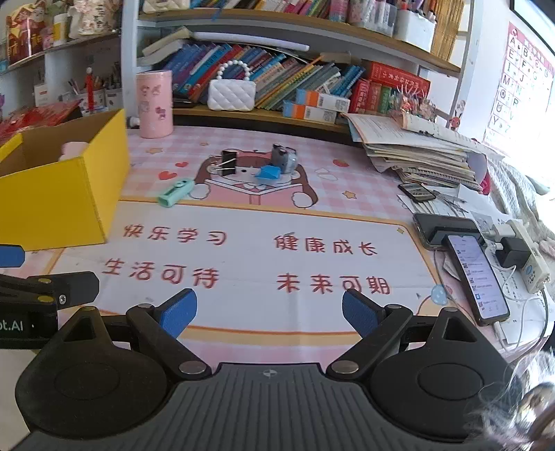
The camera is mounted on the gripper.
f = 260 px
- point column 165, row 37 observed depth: 53.0 cm
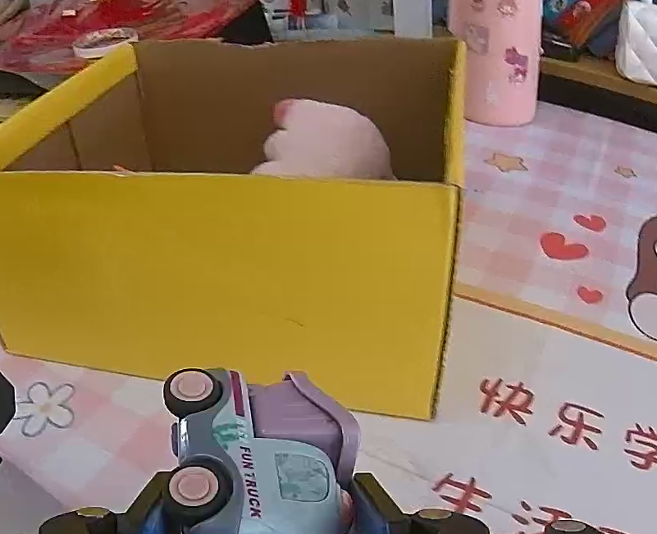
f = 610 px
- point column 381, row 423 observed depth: 27.1 cm
